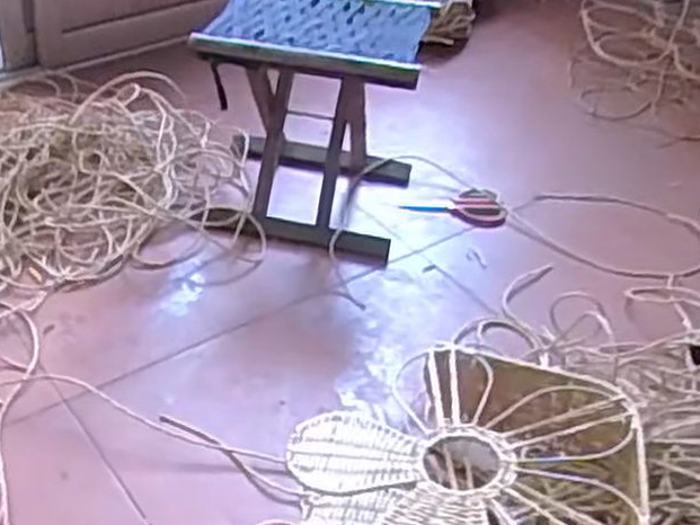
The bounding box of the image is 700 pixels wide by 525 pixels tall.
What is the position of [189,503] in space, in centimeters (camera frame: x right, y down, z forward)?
(-17.9, 27.0, 97.0)

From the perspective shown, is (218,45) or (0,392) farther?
(218,45)

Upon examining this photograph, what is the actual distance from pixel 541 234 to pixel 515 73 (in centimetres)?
47.4

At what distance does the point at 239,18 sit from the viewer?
1.236 meters

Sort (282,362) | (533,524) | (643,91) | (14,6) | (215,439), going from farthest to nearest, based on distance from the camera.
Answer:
(643,91) > (14,6) > (282,362) > (215,439) > (533,524)

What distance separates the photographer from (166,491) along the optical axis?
3.211 feet

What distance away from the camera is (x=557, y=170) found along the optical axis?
155.4 centimetres

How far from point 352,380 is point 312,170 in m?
0.414

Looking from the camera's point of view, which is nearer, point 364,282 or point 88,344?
point 88,344

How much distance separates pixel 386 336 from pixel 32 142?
621 mm

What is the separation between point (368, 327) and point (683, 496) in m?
0.450

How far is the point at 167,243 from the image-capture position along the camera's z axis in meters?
1.297

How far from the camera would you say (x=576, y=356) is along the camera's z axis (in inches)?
44.74

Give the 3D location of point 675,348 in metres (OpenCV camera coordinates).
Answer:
(0.402, 0.110, 1.183)

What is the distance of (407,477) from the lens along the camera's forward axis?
87.4 cm

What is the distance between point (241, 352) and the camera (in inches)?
46.70

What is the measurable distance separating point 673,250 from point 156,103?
0.802 m

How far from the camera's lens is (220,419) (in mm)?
1071

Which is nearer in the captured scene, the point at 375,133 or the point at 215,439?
the point at 215,439

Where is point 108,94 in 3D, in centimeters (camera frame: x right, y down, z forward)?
(-37.7, -26.4, 137.1)

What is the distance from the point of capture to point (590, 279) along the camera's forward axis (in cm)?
133.5

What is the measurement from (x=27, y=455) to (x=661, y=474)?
697 mm

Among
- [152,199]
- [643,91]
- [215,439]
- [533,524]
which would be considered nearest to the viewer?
[533,524]
